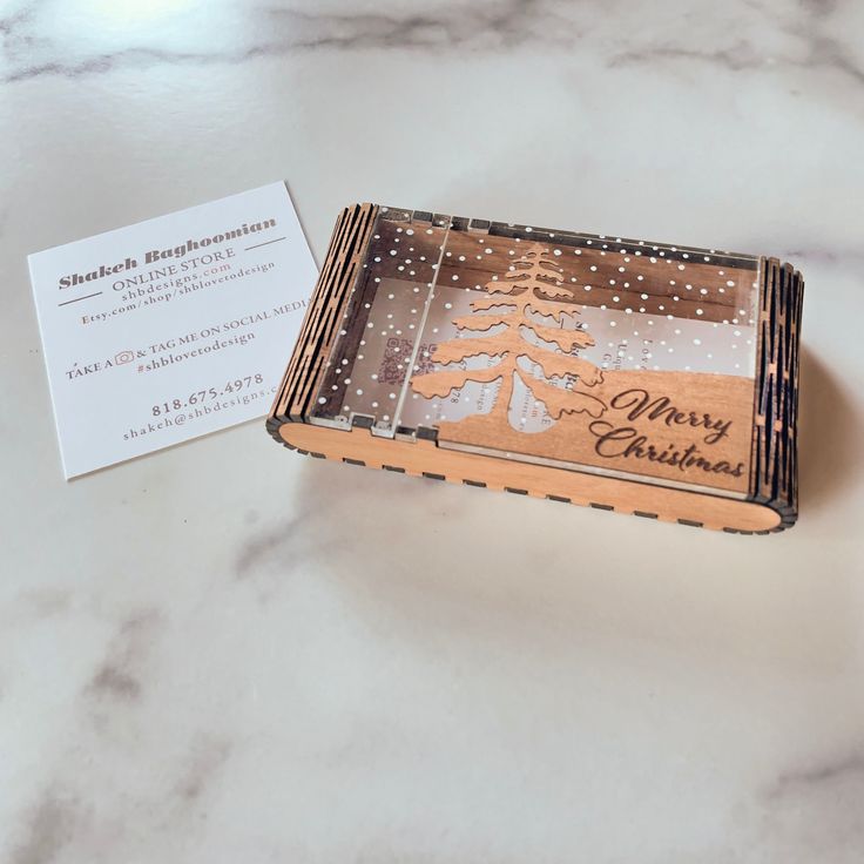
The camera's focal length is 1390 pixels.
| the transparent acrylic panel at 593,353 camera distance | 11.9 in. |
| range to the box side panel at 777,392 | 11.5 in. |
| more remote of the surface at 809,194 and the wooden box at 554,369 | The surface at 809,194. |
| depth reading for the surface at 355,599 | 12.4 in. |
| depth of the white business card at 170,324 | 13.8 in. |
